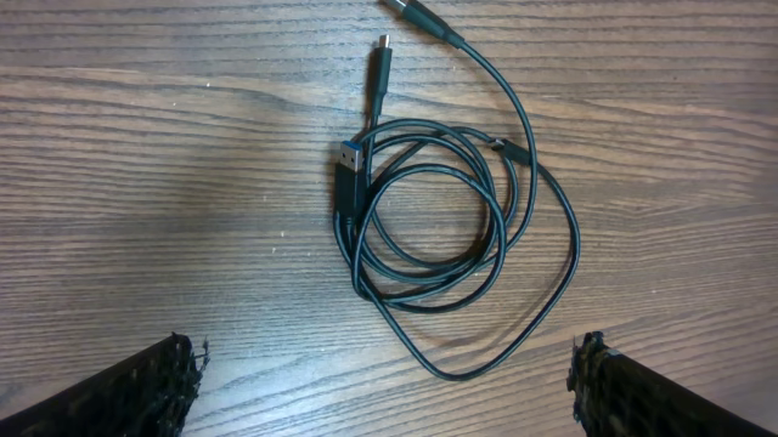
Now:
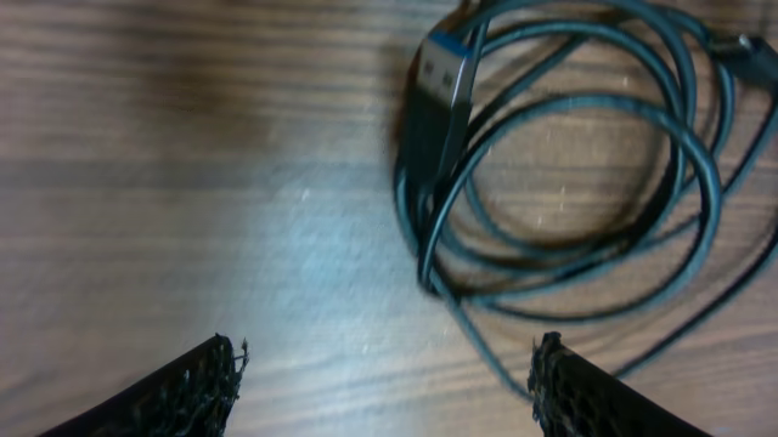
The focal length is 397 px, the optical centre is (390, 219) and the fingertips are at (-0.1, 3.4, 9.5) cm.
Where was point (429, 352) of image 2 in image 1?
[368, 351]
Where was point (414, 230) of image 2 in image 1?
[347, 251]
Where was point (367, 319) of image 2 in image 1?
[323, 325]
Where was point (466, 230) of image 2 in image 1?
[383, 254]
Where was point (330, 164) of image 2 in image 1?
[297, 214]
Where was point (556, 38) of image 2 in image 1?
[411, 143]
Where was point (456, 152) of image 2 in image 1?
[363, 196]
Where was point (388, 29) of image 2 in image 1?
[326, 142]
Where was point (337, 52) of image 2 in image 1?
[300, 153]
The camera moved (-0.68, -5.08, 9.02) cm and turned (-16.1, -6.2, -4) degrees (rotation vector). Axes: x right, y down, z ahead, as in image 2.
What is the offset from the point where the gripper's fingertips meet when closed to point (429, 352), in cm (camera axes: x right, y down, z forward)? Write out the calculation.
Match in image 1: (368, 351)
Lens distortion: small
With the camera's turn undone = (368, 351) rotated by (16.1, 6.2, 4) degrees = (406, 235)
Parallax in y = 235 - 352 = -117 px
Pixels from centre = 235 - 219 = 16 px
Depth = (focal length * move down - pixels from centre * move ahead) / parallax = (397 * (-5.08) - 16 * 9.02) / (-117) = (-2016.76 - 144.32) / (-117) = -2161.08 / (-117) = 18.5 cm
Right of the camera = (x - centre x) * depth / focal length = (429 - 390) * 18.5 / 397 = 1.8 cm
Down from the camera = (y - centre y) * depth / focal length = (352 - 219) * 18.5 / 397 = 6.2 cm
From the fingertips = (right, down, depth) - fingertips = (1.8, 6.2, 18.5) - (-0.1, 3.4, 9.5) = (1.9, 2.8, 9.0) cm
Between the fingers? no
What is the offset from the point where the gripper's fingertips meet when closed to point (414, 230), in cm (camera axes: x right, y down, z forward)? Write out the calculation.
Match in image 1: (347, 251)
Lens distortion: small
With the camera's turn undone = (347, 251) rotated by (16.1, 6.2, 4) degrees = (392, 137)
Parallax in y = 137 - 230 = -93 px
Pixels from centre = 137 - 219 = -82 px
Depth = (focal length * move down - pixels from centre * move ahead) / parallax = (397 * (-5.08) - (-82) * 9.02) / (-93) = (-2016.76 - (-739.64)) / (-93) = -1277.12 / (-93) = 13.7 cm
Right of the camera = (x - centre x) * depth / focal length = (414 - 390) * 13.7 / 397 = 0.8 cm
Down from the camera = (y - centre y) * depth / focal length = (230 - 219) * 13.7 / 397 = 0.4 cm
From the fingertips = (right, down, depth) - fingertips = (0.8, 0.4, 13.7) - (-0.1, 3.4, 9.5) = (0.9, -3.0, 4.2) cm
Between the fingers? no
